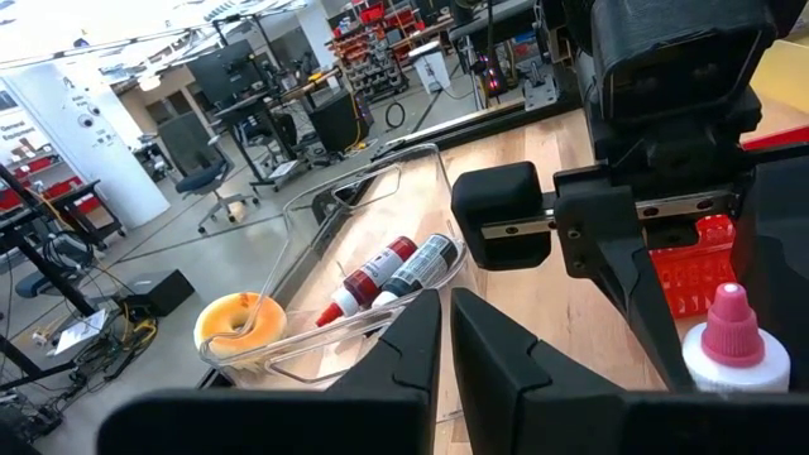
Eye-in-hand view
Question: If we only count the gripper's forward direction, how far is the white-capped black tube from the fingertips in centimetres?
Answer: 23.8 cm

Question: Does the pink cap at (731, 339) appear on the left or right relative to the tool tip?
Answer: right

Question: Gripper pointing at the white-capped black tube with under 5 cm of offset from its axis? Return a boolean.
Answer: false

